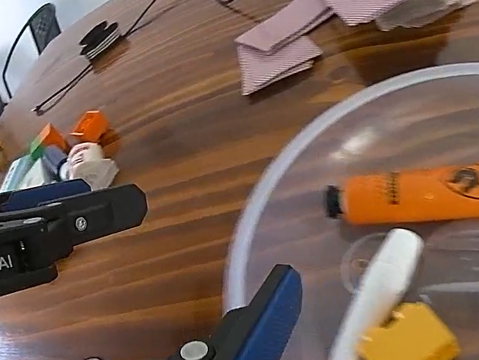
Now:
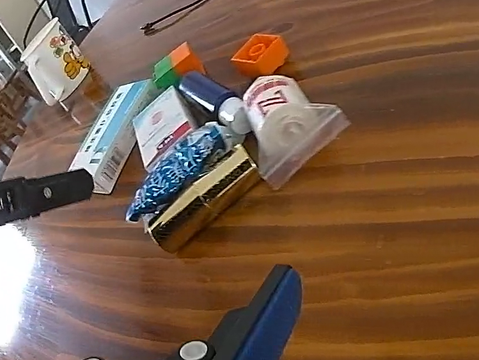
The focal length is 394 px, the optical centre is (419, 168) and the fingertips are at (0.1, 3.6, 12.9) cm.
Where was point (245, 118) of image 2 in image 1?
[68, 176]
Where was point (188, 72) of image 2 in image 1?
[48, 145]
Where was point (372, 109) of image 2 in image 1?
[141, 156]
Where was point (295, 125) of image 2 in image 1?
[90, 176]
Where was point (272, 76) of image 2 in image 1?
[85, 143]
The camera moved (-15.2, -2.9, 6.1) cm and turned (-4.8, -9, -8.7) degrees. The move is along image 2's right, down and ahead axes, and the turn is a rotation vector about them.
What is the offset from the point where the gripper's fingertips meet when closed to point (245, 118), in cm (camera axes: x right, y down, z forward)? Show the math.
Match in image 1: (68, 176)
Lens distortion: too large to triangulate
Depth: about 23.7 cm
Right of the camera: about -11.3 cm
Down from the camera: about -3.3 cm
From the fingertips = (right, down, depth) - fingertips = (-11.3, -3.3, 23.7) - (0.1, 3.6, 12.9) = (-11.4, -6.9, 10.8) cm
Between the fingers? no
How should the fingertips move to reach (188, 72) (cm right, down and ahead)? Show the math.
Match in image 1: (48, 145)
Lens distortion: too large to triangulate
Depth: about 26.7 cm
Right of the camera: about -18.3 cm
Down from the camera: about -7.7 cm
From the fingertips = (right, down, depth) - fingertips = (-18.3, -7.7, 26.7) - (0.1, 3.6, 12.9) = (-18.4, -11.3, 13.8) cm
Between the fingers? no
